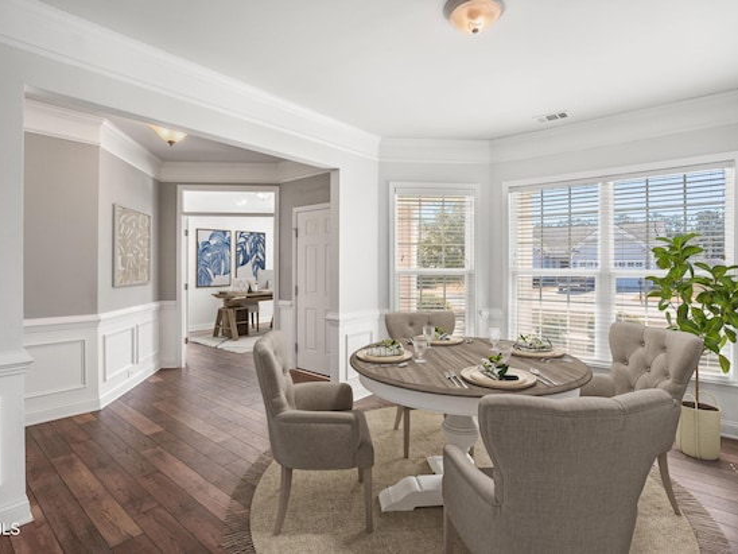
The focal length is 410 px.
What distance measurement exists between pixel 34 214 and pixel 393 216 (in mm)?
3293

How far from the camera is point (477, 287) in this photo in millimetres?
4472

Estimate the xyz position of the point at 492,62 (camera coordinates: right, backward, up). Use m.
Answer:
(0.82, -2.80, 1.44)

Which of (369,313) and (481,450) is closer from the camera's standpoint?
(481,450)

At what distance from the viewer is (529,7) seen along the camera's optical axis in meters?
2.19

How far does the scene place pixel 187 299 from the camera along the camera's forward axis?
793 cm

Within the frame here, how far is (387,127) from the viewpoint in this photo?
13.4 ft

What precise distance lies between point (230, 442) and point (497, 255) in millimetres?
3179

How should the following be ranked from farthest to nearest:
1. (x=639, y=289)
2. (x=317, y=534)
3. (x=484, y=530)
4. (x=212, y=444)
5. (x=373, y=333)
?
1. (x=373, y=333)
2. (x=639, y=289)
3. (x=212, y=444)
4. (x=317, y=534)
5. (x=484, y=530)

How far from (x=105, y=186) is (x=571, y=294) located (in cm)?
464

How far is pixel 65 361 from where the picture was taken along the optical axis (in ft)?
11.5

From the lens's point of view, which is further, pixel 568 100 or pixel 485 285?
pixel 485 285

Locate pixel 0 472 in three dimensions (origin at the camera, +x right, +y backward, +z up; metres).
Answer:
(-1.85, -1.96, -0.98)

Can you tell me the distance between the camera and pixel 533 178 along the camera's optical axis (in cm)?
427

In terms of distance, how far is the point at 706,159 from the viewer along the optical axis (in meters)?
3.42

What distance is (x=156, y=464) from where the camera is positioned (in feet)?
8.81

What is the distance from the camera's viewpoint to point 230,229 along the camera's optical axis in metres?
8.69

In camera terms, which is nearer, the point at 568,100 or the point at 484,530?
the point at 484,530

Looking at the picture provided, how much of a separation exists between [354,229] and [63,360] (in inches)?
115

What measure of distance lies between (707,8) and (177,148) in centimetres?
464

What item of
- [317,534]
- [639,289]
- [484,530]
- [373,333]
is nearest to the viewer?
[484,530]

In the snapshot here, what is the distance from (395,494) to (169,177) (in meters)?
4.73

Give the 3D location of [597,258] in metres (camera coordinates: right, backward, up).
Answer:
(2.12, -3.95, 0.18)
